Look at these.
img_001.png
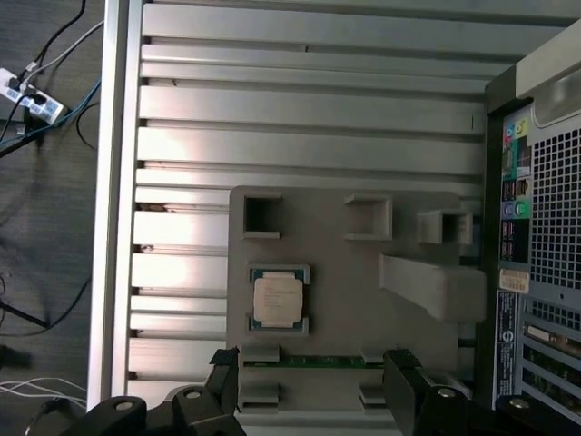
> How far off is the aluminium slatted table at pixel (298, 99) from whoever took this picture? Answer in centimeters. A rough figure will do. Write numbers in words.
thirty-four centimetres
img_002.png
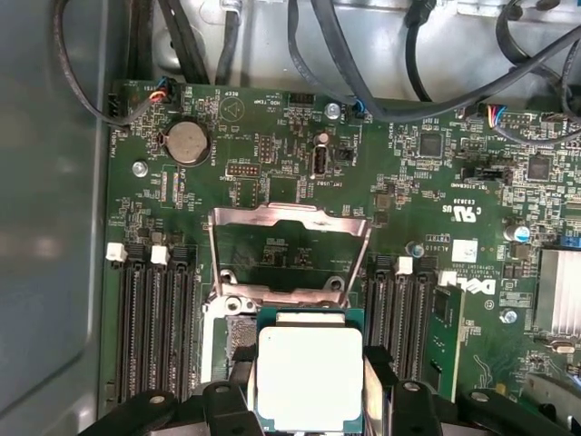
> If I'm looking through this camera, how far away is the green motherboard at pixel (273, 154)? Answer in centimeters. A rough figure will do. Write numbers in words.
eighteen centimetres
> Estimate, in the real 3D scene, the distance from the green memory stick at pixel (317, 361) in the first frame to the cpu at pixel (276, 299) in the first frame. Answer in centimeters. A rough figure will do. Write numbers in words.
seven centimetres
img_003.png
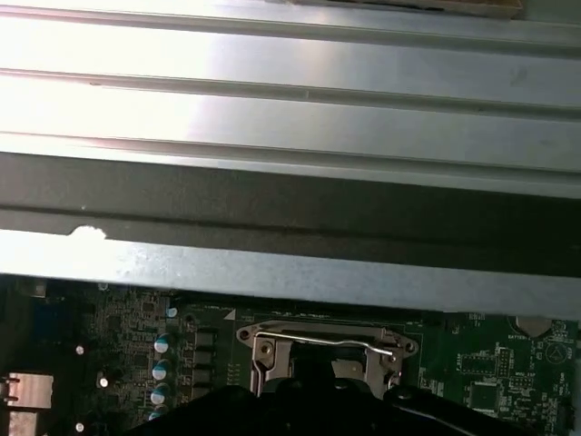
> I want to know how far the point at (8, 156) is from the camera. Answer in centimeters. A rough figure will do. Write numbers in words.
five centimetres
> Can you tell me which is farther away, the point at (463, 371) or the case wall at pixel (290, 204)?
the point at (463, 371)
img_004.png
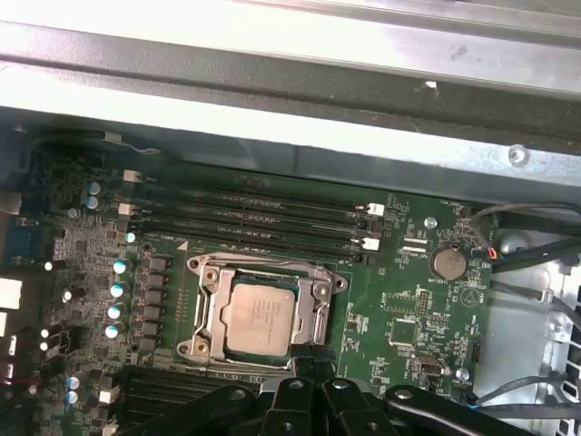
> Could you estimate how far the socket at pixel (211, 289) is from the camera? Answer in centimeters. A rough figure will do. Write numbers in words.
twenty-three centimetres
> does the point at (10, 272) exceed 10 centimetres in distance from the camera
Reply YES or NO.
YES
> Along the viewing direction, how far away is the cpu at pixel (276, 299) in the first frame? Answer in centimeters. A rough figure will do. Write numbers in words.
thirty-two centimetres
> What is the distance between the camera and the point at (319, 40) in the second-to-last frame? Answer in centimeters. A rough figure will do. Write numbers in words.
twenty-three centimetres
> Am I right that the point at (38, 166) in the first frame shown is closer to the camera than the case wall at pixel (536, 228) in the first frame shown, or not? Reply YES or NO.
NO
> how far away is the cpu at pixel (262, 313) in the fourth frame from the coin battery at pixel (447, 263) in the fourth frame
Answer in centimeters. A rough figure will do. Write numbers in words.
twelve centimetres
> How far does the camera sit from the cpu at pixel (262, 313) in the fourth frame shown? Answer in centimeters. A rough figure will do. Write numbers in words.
twenty-three centimetres
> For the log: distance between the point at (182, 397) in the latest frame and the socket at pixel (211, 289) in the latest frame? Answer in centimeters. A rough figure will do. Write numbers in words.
seven centimetres
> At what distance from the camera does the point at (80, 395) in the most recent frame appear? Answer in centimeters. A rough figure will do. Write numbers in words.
twenty-three centimetres
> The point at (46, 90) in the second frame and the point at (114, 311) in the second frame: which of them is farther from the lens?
the point at (114, 311) in the second frame
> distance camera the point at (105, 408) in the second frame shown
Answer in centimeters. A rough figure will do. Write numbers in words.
nineteen centimetres
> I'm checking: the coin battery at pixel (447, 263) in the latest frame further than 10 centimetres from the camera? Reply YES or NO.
YES
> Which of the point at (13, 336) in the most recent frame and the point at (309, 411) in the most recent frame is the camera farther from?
the point at (13, 336) in the most recent frame
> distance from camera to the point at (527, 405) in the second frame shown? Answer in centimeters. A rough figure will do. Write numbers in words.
sixteen centimetres
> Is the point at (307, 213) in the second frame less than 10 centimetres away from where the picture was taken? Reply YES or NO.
NO
